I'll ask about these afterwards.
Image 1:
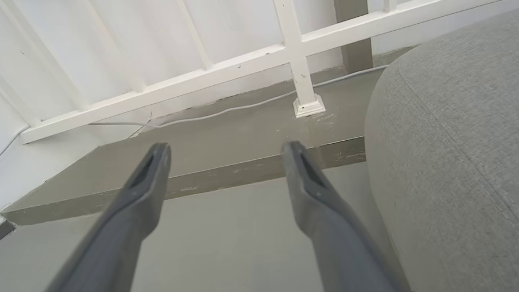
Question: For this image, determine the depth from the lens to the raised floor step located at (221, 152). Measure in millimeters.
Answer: 698 mm

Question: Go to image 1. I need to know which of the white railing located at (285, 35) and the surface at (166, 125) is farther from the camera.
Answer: the surface at (166, 125)

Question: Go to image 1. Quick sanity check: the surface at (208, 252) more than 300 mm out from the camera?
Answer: yes

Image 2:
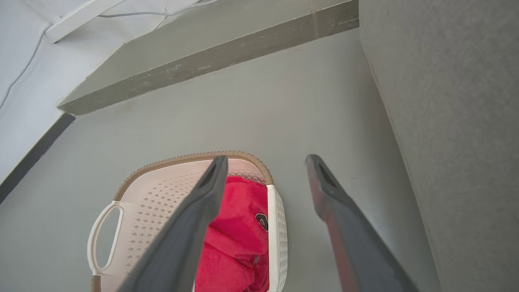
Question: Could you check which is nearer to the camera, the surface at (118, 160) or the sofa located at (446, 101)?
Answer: the sofa located at (446, 101)

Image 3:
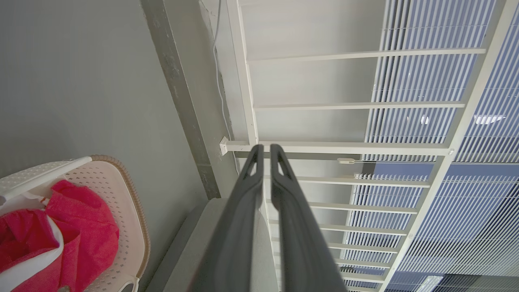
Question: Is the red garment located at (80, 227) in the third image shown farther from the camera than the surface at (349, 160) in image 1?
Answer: no

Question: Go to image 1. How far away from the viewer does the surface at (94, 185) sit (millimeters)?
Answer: 758 mm

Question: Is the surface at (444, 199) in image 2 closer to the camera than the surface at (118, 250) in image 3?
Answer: yes

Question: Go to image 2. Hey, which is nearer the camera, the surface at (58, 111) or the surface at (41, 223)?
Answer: the surface at (41, 223)

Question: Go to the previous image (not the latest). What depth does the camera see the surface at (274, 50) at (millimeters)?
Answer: 528 mm

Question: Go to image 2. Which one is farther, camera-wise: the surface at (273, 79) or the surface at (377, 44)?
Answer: the surface at (273, 79)

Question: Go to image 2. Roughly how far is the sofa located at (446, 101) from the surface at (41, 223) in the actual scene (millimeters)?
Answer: 980 mm

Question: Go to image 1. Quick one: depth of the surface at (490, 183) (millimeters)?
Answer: 206 mm

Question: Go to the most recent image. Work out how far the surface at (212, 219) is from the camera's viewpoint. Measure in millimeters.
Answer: 678 mm

